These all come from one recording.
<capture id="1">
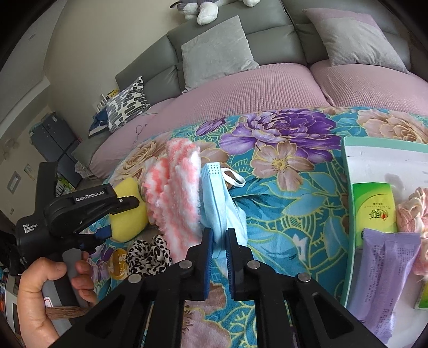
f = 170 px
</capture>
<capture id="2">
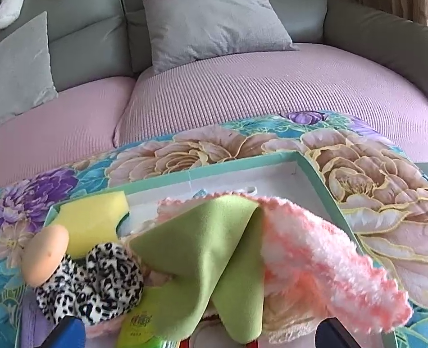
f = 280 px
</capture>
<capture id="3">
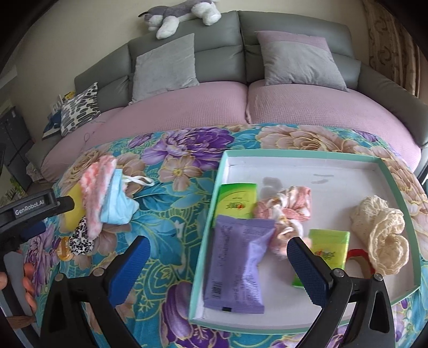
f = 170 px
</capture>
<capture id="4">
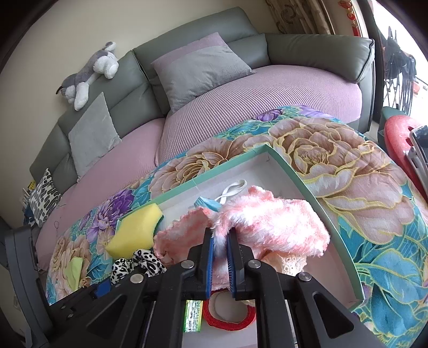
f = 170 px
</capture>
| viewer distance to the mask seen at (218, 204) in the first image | 12.1 cm |
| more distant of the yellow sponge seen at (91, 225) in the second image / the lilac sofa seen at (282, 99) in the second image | the lilac sofa |
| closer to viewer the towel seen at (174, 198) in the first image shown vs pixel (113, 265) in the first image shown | the towel seen at (174, 198) in the first image shown |
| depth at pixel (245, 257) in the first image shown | 8.1 cm |
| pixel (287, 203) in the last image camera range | 12.9 cm |
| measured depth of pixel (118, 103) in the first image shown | 103.0 cm |
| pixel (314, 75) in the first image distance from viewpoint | 48.7 cm |
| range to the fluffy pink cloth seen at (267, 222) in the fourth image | 11.0 cm |
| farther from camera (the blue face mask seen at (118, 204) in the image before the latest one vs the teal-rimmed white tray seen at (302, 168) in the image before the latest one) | the teal-rimmed white tray |
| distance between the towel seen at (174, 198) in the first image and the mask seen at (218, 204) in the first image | 4.2 cm |
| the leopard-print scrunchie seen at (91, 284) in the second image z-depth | 18.4 cm |
